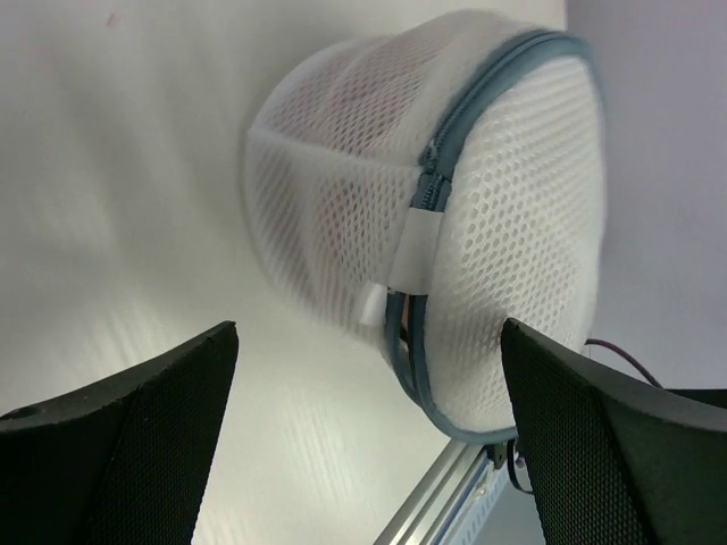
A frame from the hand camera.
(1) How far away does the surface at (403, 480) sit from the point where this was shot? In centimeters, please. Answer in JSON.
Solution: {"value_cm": 35.0}
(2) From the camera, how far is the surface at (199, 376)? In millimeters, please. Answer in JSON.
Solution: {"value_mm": 117}
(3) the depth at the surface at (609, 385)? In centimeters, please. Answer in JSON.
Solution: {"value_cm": 8.9}
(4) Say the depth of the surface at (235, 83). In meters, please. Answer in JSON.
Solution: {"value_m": 0.205}
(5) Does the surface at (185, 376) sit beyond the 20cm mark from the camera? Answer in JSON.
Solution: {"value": false}
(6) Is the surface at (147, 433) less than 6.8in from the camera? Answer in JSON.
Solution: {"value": true}
